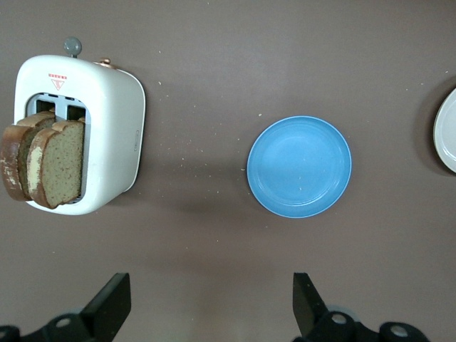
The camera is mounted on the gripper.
The move that takes the tool tip to the white toaster, in its own frame, is 6.5 inches to the left, 6.0 inches up and 8.4 inches forward.
The left/right gap between the gripper fingers and the bread slice at <18, 135> measures 9.3 inches to the left.
In the pointing direction, the distance still to close between the jaws and the blue plate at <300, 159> is 15.0 inches.
The horizontal and vertical correction to target the blue plate is 5.7 inches to the right and 2.2 inches up.
Ignoring sideways offset, the bread slice at <18, 135> is ahead of the fingertips along the tool axis by 6.3 inches.
